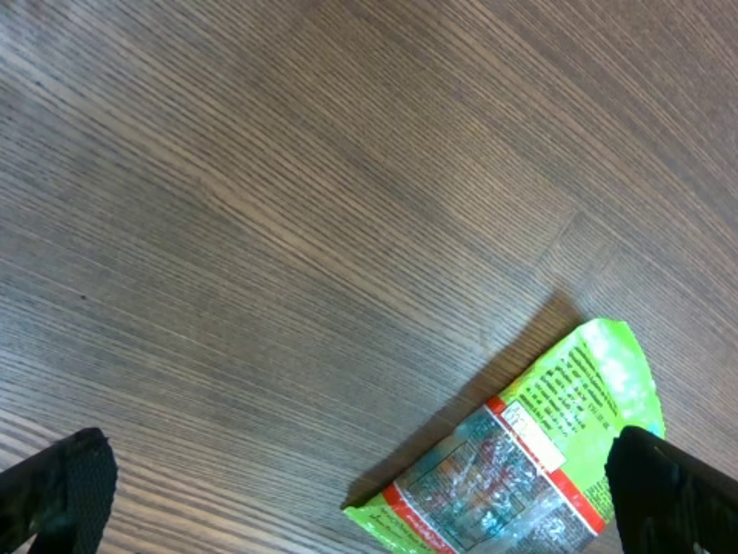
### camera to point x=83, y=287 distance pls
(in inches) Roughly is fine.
It's about 8 inches away.

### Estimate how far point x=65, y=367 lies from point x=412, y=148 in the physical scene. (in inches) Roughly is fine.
Roughly 7 inches.

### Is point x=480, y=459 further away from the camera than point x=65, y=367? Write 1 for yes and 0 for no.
1

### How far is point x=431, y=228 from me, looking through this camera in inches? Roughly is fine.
The depth is 10 inches.

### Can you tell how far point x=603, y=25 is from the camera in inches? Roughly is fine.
Point x=603, y=25 sits about 9 inches away.

